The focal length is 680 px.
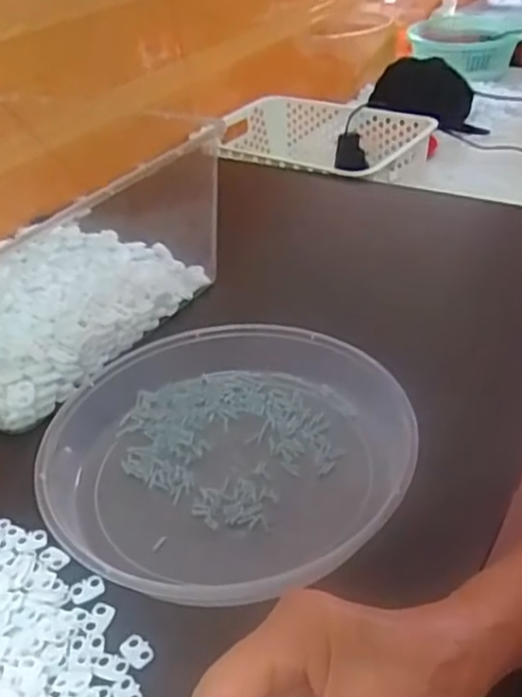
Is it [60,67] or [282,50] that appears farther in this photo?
[282,50]

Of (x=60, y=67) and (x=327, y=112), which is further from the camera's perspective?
(x=327, y=112)

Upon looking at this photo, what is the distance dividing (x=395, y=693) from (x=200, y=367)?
33.0 cm

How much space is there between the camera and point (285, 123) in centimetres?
110.5

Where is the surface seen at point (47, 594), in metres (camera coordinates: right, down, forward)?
(-0.121, 0.140, 0.384)

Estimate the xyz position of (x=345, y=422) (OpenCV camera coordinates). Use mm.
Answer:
(60, 53, 477)

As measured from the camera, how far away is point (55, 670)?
1.132 ft

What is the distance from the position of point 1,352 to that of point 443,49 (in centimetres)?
113.6

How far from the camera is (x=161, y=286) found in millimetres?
606

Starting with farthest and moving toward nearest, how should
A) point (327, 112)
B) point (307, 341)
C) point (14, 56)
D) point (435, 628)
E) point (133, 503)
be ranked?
1. point (327, 112)
2. point (14, 56)
3. point (307, 341)
4. point (133, 503)
5. point (435, 628)

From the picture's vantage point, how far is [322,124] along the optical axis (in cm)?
108.7

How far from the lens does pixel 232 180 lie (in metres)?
0.877

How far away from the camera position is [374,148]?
101.2cm

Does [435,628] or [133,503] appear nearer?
[435,628]

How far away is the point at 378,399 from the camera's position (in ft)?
1.523

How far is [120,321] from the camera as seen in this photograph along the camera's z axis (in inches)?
22.10

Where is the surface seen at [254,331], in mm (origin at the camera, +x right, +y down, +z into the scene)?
(-4, -13, 525)

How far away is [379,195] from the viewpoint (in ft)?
2.653

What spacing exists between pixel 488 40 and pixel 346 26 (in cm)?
33.7

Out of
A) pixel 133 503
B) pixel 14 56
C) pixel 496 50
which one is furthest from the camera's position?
pixel 496 50

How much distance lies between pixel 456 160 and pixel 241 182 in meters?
0.408

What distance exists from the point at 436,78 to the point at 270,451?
1038mm

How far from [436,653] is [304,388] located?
279 mm
